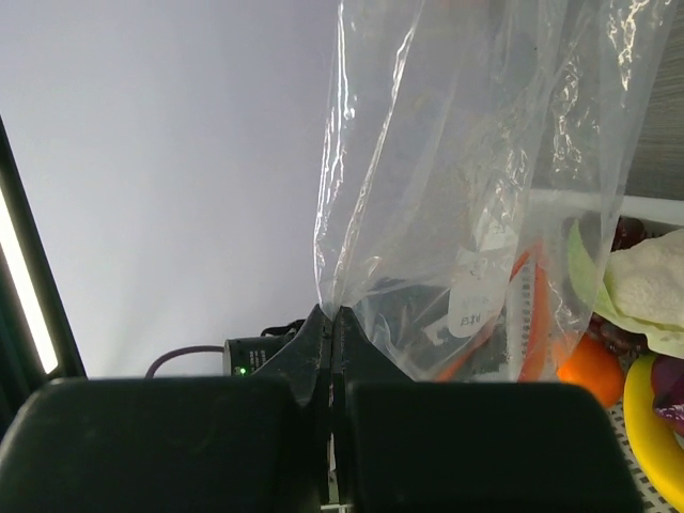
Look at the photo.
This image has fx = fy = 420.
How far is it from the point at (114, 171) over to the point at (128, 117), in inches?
4 inches.
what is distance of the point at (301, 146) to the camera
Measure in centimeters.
81 centimeters.
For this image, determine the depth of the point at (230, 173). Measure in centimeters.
80 centimeters.
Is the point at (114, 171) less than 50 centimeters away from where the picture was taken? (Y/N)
N.
